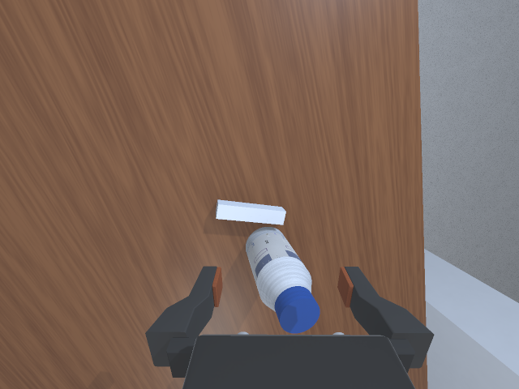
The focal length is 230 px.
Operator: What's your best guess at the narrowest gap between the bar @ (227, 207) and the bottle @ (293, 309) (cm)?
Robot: 0.9
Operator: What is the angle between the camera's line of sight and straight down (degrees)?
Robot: 21
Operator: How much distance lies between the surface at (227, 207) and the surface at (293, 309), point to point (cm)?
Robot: 10.5
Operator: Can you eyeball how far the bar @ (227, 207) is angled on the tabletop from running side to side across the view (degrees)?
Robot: 11
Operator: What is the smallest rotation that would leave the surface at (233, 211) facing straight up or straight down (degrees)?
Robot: 0
